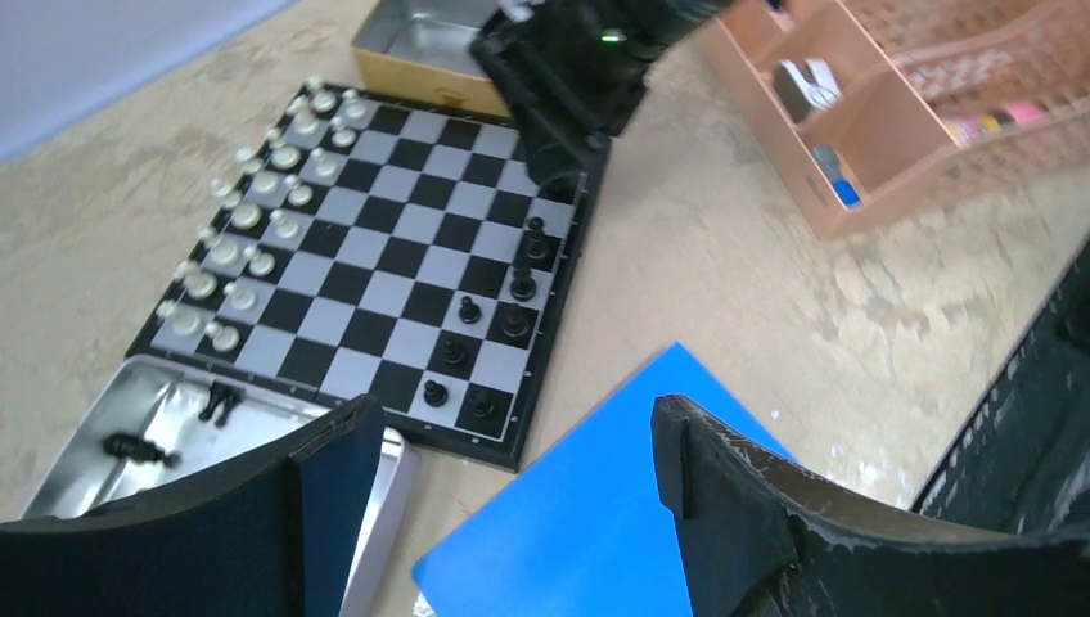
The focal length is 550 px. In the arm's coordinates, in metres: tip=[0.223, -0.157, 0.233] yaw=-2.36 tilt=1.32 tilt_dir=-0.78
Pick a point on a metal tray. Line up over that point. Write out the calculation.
Metal tray: at (153, 399)
Spot straight below the gripper: (543, 518)
Offset right in the picture ≈ -0.263 m
Offset up in the picture ≈ 0.074 m
Picture right, in the arm's axes = (cos(yaw), sin(yaw)) = (cos(-2.36), sin(-2.36)) = (-0.710, -0.704)
Picture up, in the arm's axes = (-sin(yaw), cos(yaw)) = (0.704, -0.710)
Move = offset right × picture right + offset up × picture up = -0.263 × (-0.710, -0.704) + 0.074 × (0.704, -0.710) = (0.239, 0.133) m
Goal = tip + move = (0.223, -0.157) + (0.239, 0.133) = (0.462, -0.024) m
Distance to move = √(0.239² + 0.133²) = 0.274 m
Already lined up (within 0.02 m)? 0.274 ≥ 0.02, so no
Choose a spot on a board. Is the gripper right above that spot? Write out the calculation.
Board: at (406, 241)
Spot straight below the gripper: (543, 518)
Offset right in the picture ≈ -0.105 m
Offset up in the picture ≈ 0.195 m
Picture right, in the arm's axes = (cos(yaw), sin(yaw)) = (cos(-2.36), sin(-2.36)) = (-0.710, -0.704)
Picture up, in the arm's axes = (-sin(yaw), cos(yaw)) = (0.704, -0.710)
Move = offset right × picture right + offset up × picture up = -0.105 × (-0.710, -0.704) + 0.195 × (0.704, -0.710) = (0.212, -0.065) m
Goal = tip + move = (0.223, -0.157) + (0.212, -0.065) = (0.435, -0.222) m
Distance to move = √(0.212² + (-0.065)²) = 0.222 m
Lined up (within 0.02 m)? 0.222 ≥ 0.02, so no
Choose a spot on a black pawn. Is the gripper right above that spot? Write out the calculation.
Black pawn: at (433, 388)
Spot straight below the gripper: (543, 518)
Offset right in the picture ≈ -0.070 m
Offset up in the picture ≈ 0.075 m
Picture right, in the arm's axes = (cos(yaw), sin(yaw)) = (cos(-2.36), sin(-2.36)) = (-0.710, -0.704)
Picture up, in the arm's axes = (-sin(yaw), cos(yaw)) = (0.704, -0.710)
Move = offset right × picture right + offset up × picture up = -0.070 × (-0.710, -0.704) + 0.075 × (0.704, -0.710) = (0.102, -0.004) m
Goal = tip + move = (0.223, -0.157) + (0.102, -0.004) = (0.325, -0.161) m
Distance to move = √(0.102² + (-0.004)²) = 0.102 m
Lined up (within 0.02 m)? 0.102 ≥ 0.02, so no
